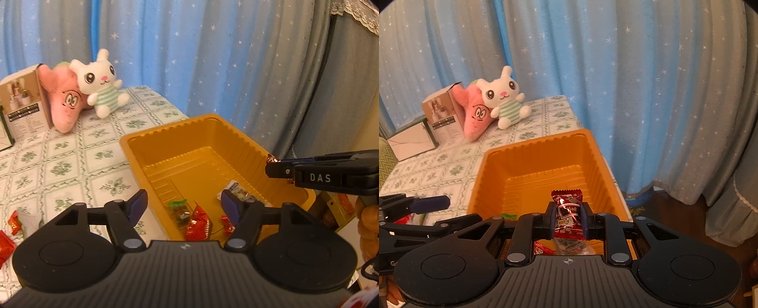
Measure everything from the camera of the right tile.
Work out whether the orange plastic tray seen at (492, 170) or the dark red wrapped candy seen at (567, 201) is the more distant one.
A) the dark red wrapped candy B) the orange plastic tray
B
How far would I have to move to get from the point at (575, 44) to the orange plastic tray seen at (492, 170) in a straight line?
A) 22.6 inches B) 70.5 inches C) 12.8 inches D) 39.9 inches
A
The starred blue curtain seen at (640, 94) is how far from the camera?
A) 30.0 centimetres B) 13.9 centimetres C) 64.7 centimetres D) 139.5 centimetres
C
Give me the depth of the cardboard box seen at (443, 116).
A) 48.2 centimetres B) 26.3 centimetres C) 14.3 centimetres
A
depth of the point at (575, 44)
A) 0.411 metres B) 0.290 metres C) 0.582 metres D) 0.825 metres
C
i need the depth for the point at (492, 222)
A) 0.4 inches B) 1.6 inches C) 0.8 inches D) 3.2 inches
D
